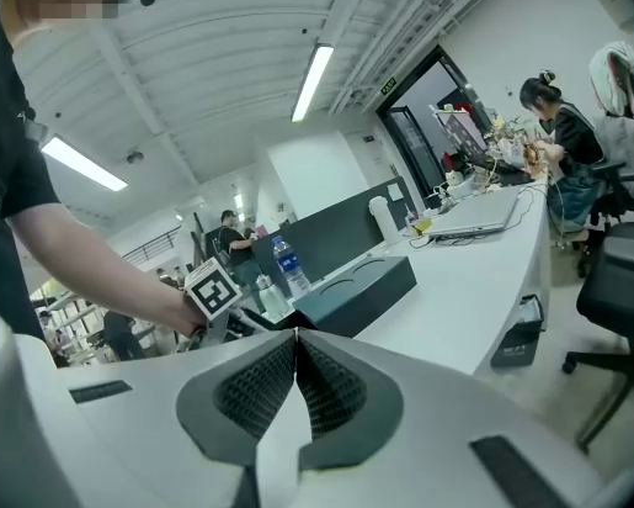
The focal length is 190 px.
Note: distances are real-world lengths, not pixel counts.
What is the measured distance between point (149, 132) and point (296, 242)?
7.688 feet

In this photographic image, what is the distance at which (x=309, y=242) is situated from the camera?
689 mm

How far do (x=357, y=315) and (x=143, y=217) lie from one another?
4149mm

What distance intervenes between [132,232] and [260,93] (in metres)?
3.467

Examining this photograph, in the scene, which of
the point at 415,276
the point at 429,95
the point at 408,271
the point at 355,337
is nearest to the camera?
the point at 355,337

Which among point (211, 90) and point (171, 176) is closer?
point (211, 90)

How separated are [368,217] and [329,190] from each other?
2177 millimetres

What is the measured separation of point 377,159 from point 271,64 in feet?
7.919

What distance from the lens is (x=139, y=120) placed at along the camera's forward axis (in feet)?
3.714

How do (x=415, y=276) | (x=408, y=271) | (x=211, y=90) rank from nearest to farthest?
(x=408, y=271), (x=415, y=276), (x=211, y=90)

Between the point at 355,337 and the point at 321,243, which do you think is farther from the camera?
the point at 321,243

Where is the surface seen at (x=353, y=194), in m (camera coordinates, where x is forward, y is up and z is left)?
(2.950, 0.973, -0.619)

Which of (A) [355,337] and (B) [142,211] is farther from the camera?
(B) [142,211]

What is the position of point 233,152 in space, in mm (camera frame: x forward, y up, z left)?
(2768, 1772, 1452)

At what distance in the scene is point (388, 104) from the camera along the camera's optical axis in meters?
2.948

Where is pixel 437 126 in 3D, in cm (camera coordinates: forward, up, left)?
(268.7, 227.3, -229.0)

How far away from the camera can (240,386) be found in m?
0.065

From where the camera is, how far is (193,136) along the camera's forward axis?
1.897 metres

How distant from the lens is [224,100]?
164.1 cm

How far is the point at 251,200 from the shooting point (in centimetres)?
372.4

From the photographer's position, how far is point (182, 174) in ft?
8.330

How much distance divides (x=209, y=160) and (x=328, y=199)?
213.6 centimetres

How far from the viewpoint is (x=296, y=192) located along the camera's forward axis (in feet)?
8.655
